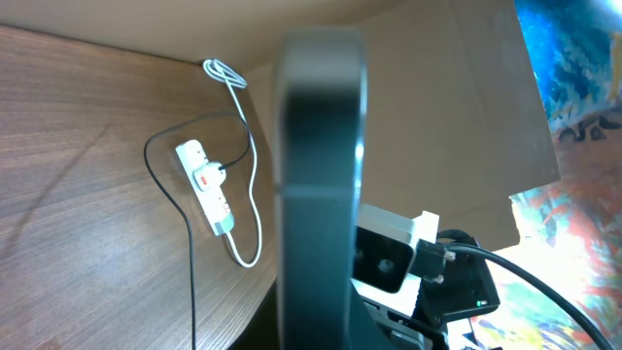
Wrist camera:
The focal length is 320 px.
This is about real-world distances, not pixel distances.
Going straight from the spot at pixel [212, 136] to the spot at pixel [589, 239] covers 275.4cm.
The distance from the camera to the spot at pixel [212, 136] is 75.9cm.
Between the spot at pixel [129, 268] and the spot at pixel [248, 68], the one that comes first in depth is the spot at pixel [129, 268].
